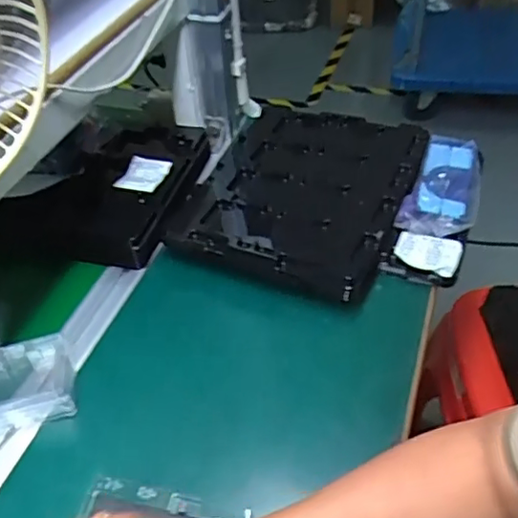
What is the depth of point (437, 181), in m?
0.624
